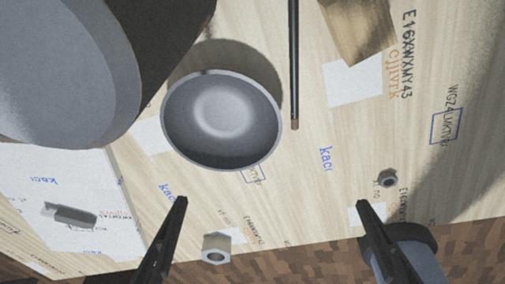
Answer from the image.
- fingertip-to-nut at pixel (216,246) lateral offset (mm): 58 to the left
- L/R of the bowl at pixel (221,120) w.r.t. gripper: left
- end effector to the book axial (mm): 97
